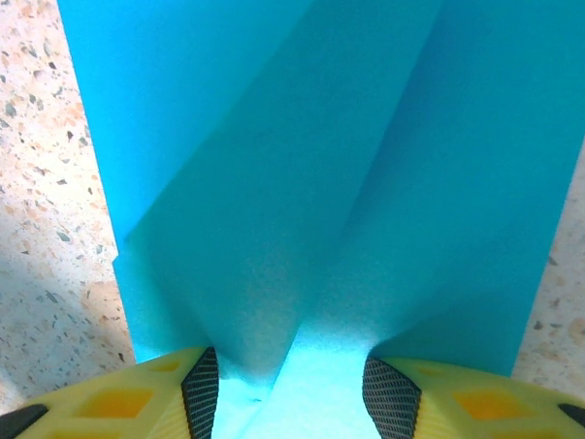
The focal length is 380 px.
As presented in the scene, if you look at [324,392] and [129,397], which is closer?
[129,397]

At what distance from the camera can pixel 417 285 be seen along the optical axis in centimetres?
7.6

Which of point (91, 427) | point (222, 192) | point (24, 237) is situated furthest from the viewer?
point (24, 237)

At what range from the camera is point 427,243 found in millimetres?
72

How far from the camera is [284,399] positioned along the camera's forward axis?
4.02 inches

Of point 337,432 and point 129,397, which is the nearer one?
point 129,397

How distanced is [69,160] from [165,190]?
29mm

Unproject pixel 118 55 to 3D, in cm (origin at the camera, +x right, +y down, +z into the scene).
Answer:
(-3.6, -3.4, 7.9)

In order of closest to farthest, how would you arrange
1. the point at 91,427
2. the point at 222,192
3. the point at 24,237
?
the point at 91,427 → the point at 222,192 → the point at 24,237

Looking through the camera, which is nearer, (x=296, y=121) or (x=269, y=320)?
(x=296, y=121)

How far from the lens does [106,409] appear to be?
2.71 inches

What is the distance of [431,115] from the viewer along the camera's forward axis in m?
0.064

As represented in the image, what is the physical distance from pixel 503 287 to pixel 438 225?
0.017 metres

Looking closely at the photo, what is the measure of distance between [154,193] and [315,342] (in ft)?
0.171

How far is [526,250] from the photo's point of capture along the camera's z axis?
0.067 meters

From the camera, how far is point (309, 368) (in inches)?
3.73

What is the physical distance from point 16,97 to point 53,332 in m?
0.079

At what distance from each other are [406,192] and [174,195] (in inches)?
2.03

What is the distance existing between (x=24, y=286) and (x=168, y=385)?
0.280 ft

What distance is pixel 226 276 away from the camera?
0.092 metres

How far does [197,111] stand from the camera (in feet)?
0.256

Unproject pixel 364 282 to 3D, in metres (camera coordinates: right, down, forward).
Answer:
(0.015, 0.013, 0.080)

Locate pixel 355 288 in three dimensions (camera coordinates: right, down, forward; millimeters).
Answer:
(14, 15, 82)
